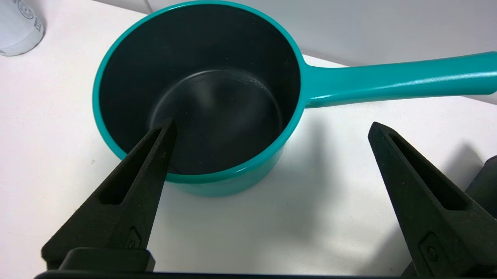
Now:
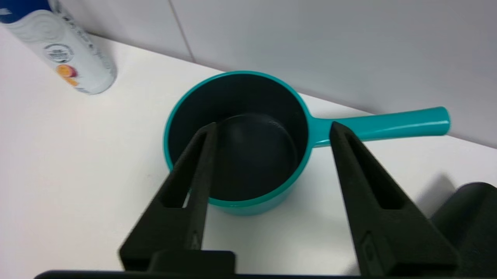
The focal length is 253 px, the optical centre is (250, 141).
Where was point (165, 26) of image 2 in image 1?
out of view
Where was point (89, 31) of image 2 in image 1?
out of view
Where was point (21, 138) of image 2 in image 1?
out of view
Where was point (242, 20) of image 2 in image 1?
out of view
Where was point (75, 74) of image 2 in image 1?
out of view
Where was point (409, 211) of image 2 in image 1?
on the gripper
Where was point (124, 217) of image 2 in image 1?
[57, 220]
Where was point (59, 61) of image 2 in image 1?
out of view
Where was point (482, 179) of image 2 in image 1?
out of view
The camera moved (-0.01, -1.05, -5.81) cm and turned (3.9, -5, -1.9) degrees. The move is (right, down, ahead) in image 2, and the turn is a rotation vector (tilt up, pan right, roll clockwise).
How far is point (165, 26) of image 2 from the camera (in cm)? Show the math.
Same point in image 1: out of view, so can't triangulate
Depth ≈ 28.6 cm
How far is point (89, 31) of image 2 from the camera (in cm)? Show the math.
Same point in image 1: out of view, so can't triangulate
Depth ≈ 36.2 cm
